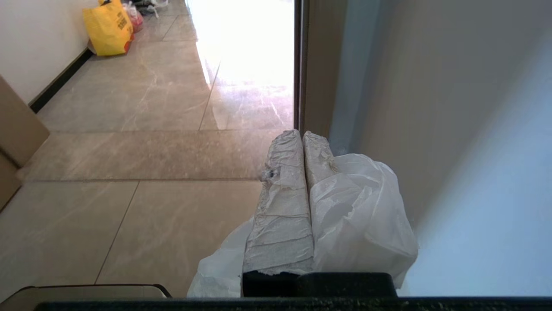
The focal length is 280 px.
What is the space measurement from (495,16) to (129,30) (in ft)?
6.09

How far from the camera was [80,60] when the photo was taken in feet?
5.10

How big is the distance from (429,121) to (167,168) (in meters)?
0.87

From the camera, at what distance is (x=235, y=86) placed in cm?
135.1

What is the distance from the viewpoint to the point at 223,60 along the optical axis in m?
1.53

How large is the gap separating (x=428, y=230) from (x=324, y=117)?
0.42 m

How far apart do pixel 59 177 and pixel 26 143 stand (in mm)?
216

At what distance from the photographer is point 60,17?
1.43m

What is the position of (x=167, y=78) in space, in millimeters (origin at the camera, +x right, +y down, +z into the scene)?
(-548, -396, 1423)

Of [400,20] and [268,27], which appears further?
[268,27]

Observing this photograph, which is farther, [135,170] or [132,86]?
[132,86]

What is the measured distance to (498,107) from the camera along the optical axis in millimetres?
259

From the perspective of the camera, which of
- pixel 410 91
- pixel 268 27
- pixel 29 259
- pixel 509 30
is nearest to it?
pixel 509 30

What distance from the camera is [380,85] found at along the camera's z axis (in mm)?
569

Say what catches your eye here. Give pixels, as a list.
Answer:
- trash bag (362, 207)

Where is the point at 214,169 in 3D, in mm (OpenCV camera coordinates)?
(-213, 48, 992)

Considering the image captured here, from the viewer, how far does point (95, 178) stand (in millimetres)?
983

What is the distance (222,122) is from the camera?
1168mm
